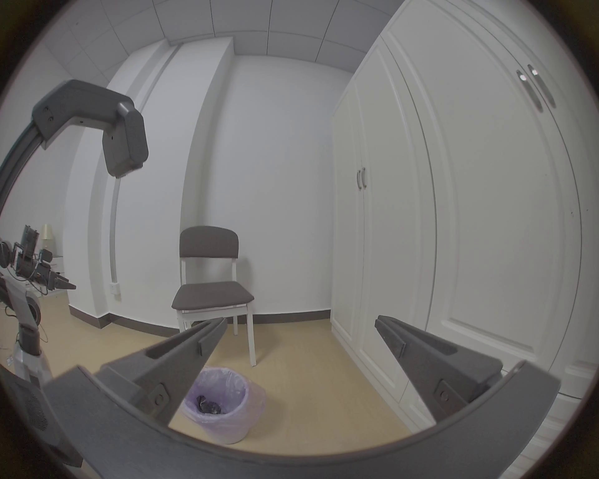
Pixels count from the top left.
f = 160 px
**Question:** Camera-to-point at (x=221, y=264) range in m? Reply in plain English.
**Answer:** The camera sees the point at (x=221, y=264) at a depth of 1.21 meters.

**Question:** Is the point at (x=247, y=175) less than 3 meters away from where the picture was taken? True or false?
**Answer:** true

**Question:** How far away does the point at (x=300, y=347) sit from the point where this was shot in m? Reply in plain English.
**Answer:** From the viewpoint of this photo, the point at (x=300, y=347) is 0.97 meters away.

